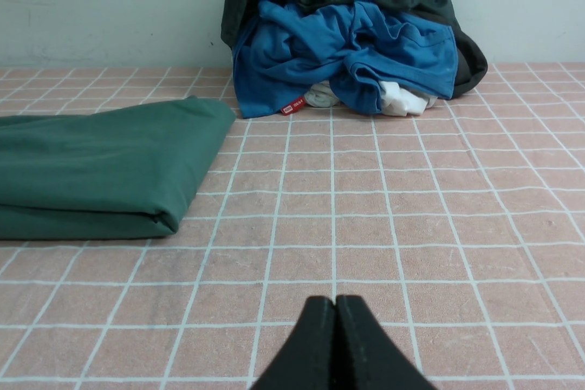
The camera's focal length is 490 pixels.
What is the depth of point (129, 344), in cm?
31.3
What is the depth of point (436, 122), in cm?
58.1
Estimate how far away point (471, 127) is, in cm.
56.6
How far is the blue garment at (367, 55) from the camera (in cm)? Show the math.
Real span ~ 26.9 cm
Edge pixels: (233, 59), (456, 53)
Apparent span = sqrt((456 - 233)**2 + (59 - 53)**2) = 223 px
Depth = focal length * real span / apparent span = 490 * 26.9 / 223 = 59.1 cm
